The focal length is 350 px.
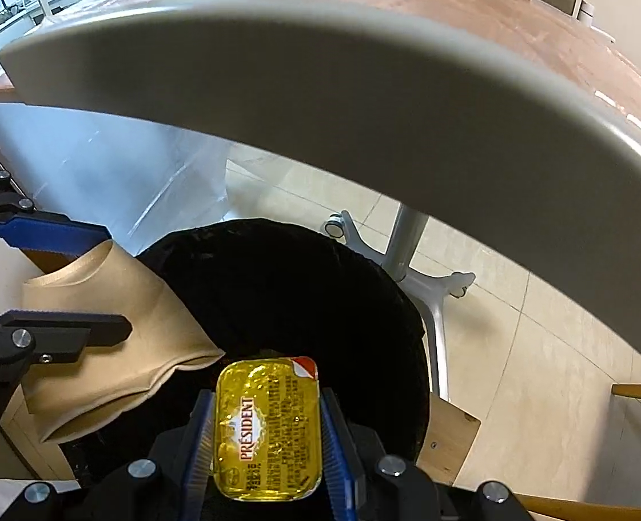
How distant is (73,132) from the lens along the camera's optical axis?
0.332 meters

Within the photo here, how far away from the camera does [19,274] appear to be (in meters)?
0.710

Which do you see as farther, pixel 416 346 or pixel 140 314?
pixel 416 346

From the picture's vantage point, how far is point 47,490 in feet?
0.153

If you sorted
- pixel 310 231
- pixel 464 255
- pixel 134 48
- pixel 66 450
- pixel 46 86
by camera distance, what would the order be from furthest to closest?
1. pixel 464 255
2. pixel 310 231
3. pixel 66 450
4. pixel 46 86
5. pixel 134 48

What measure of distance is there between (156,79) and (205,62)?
2.0 cm

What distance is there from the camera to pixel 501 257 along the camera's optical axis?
1.084 metres

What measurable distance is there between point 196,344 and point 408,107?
0.449 feet

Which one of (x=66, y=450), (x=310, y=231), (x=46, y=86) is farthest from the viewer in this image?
(x=310, y=231)

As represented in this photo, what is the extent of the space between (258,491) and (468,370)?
900mm

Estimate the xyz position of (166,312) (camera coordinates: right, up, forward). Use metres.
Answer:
(-0.069, -0.022, 0.146)

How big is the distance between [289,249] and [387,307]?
0.081 metres

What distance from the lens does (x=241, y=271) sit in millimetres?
264

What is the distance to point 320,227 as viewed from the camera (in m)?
1.104

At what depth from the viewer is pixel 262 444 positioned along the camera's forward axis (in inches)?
3.83

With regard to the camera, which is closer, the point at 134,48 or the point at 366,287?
the point at 134,48

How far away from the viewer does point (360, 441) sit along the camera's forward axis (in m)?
0.085

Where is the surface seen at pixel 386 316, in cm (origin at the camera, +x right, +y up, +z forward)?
(4.3, -3.5, 22.1)

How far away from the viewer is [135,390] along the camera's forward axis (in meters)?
0.124

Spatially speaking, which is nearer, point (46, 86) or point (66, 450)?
point (46, 86)

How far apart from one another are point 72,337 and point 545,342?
3.799 ft

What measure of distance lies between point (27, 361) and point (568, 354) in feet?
4.054

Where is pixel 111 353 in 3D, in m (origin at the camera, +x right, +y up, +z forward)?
(-0.086, -0.036, 0.123)
